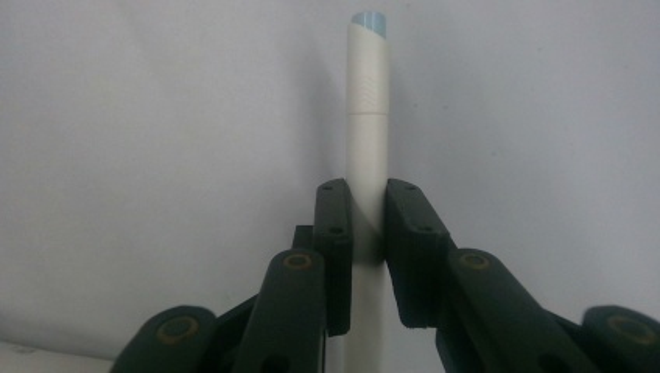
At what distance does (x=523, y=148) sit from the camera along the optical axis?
0.138 m

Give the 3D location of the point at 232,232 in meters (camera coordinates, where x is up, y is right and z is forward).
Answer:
(-0.017, -0.036, 0.124)

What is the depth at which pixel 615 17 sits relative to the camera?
0.462 feet

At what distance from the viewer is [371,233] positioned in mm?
88

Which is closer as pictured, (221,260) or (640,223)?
(221,260)

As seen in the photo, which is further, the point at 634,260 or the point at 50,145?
the point at 634,260

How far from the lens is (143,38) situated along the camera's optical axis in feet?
0.388

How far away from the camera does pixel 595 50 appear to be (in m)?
0.140

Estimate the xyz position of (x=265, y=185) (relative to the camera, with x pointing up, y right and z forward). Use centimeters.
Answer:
(0.1, -2.4, 12.5)

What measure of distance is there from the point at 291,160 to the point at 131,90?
6.1 centimetres

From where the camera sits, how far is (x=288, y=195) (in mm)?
127

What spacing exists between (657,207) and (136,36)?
0.223 meters

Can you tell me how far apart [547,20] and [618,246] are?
0.332 feet

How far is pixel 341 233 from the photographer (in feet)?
0.232

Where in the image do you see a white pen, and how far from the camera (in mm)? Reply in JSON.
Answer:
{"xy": [368, 117], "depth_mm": 81}

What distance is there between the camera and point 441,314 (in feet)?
0.239

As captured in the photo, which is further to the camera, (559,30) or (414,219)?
(559,30)
